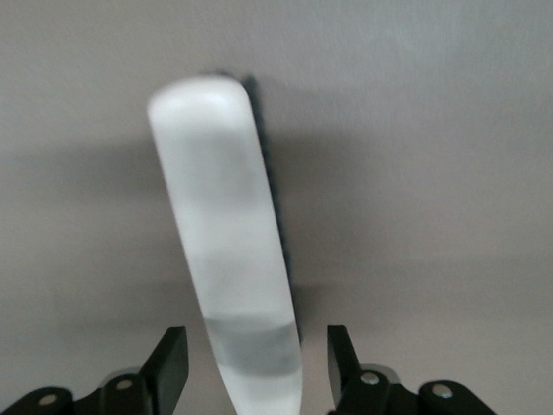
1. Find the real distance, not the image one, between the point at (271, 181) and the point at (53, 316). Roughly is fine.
6 inches
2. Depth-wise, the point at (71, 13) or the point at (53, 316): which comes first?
the point at (71, 13)
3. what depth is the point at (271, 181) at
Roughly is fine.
8 inches
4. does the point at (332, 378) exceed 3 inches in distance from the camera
yes
